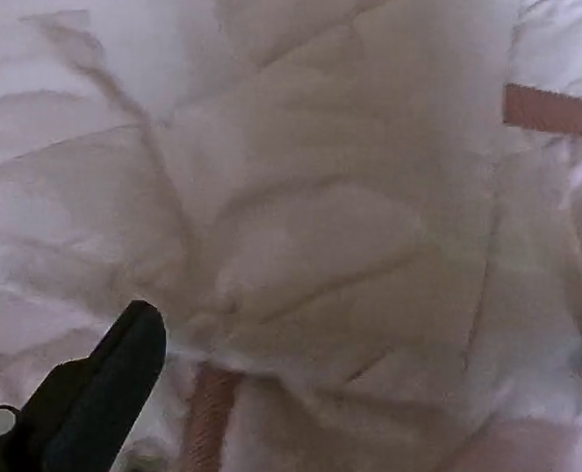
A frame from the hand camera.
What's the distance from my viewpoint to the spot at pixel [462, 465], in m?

Approx. 0.128 meters.

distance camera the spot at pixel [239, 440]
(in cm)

Approx. 14.3 centimeters.

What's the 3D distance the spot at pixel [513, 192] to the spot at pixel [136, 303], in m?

Approx. 0.094 meters.

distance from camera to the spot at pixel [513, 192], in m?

Approx. 0.128 meters.

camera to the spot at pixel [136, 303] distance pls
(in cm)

Approx. 11.4 centimeters.

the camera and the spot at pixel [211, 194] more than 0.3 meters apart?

Nope.

